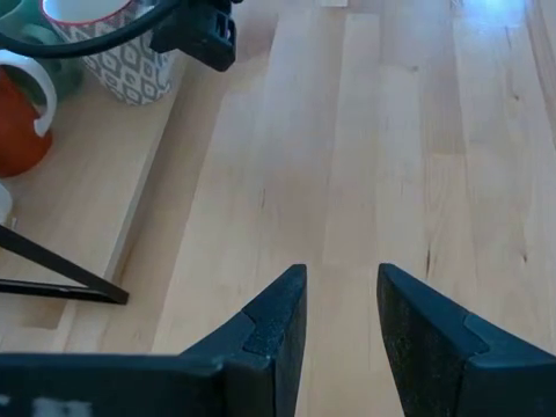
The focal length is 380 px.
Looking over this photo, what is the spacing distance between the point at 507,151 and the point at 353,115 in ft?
0.56

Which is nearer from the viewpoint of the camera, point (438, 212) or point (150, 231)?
point (438, 212)

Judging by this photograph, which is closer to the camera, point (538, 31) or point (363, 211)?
point (363, 211)

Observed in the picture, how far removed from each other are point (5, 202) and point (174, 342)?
17.1 centimetres

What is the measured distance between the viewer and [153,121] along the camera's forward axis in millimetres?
399

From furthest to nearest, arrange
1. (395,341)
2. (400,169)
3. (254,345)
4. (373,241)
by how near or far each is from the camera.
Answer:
(400,169) > (373,241) > (395,341) > (254,345)

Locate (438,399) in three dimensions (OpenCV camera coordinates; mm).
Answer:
(29, 35, 65)

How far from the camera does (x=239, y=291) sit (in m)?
0.35

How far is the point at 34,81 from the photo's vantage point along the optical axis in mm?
352

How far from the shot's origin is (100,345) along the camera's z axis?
339 millimetres

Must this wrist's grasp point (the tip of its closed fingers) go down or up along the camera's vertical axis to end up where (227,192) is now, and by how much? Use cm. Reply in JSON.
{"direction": "up", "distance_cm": 3.6}

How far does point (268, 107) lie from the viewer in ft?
1.46

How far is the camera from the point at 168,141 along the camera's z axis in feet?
1.44

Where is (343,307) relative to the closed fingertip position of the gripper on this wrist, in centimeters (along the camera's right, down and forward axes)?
(4.0, 6.7, 21.9)

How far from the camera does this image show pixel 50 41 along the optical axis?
35.9 centimetres

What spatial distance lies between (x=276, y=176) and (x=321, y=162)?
0.166ft

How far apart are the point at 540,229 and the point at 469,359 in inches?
14.00

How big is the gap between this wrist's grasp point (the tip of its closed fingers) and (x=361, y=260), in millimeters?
246

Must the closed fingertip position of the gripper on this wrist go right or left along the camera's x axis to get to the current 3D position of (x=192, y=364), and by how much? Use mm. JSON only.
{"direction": "left", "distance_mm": 26}

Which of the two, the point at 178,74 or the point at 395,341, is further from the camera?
the point at 178,74

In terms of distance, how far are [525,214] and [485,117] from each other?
0.402 feet

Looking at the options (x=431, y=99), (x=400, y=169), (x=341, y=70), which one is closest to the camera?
(x=400, y=169)

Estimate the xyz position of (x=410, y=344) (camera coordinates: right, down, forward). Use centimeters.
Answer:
(2.8, 2.9, 7.7)

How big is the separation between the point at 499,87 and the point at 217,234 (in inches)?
14.29

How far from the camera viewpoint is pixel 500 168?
1.215ft

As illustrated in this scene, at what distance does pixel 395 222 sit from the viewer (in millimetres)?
357

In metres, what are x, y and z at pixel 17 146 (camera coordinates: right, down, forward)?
(-0.238, -0.057, 0.360)
